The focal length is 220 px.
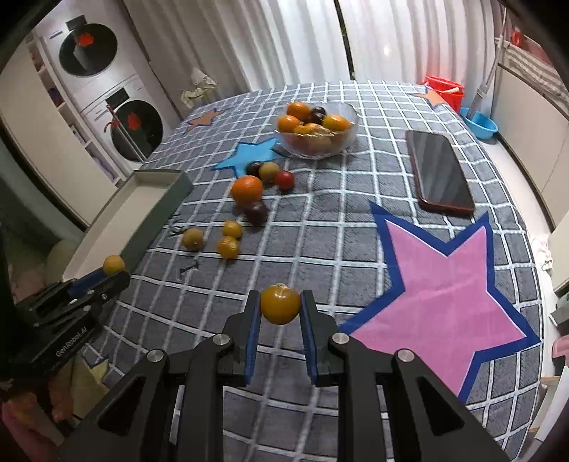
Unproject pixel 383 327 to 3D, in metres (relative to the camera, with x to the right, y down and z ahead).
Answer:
(0.083, 0.067, 0.150)

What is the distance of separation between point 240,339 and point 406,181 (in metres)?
0.248

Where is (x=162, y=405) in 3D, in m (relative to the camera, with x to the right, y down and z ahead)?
(-0.036, 0.050, 0.046)

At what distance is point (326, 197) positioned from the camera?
0.773 feet

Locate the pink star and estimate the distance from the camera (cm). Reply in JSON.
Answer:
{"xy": [441, 301], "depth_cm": 14.4}

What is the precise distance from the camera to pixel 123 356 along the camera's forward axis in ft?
0.612

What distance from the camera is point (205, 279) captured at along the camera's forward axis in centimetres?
22.1

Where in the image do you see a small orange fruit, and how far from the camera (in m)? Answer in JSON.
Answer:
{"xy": [280, 305], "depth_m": 0.105}

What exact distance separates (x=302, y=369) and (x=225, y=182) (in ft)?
0.867

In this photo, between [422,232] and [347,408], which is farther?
[422,232]

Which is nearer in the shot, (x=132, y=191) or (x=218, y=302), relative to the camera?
(x=218, y=302)

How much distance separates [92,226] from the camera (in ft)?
1.077

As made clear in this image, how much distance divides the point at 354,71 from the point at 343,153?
1397mm

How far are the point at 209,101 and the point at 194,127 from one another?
140.1 cm

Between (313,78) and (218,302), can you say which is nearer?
(218,302)

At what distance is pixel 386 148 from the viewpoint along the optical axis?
26.4 cm

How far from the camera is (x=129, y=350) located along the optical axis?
19.0cm

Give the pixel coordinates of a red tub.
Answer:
[444, 90]

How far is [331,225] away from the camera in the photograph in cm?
21.7

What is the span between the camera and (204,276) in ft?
0.733

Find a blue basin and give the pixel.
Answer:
(480, 124)
